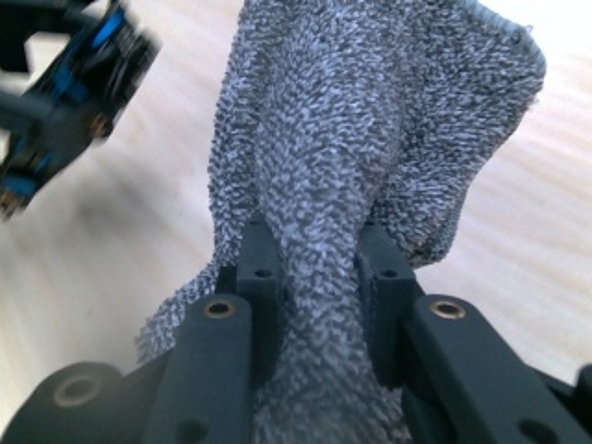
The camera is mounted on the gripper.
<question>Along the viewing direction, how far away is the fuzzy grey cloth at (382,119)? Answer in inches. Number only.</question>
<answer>3.7</answer>
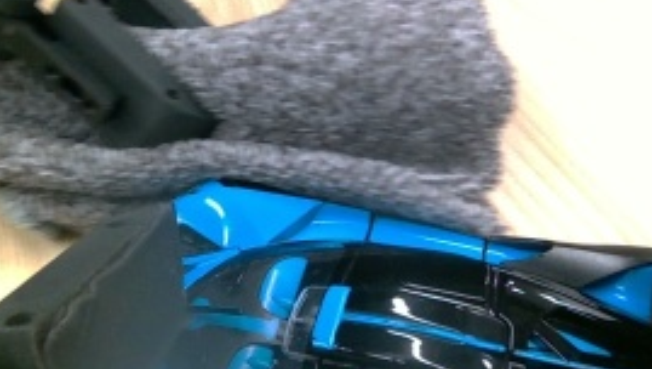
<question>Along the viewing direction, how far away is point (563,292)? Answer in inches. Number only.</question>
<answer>3.7</answer>
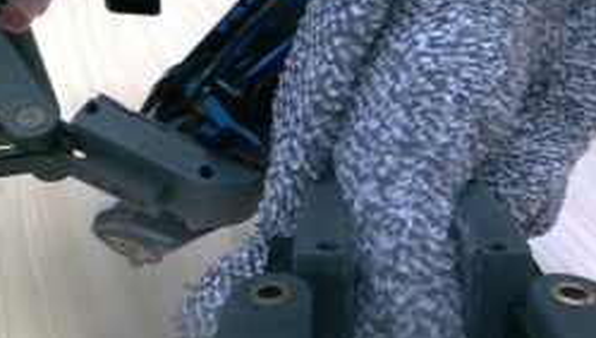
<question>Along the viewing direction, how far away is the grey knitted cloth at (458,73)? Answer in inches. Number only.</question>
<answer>3.5</answer>
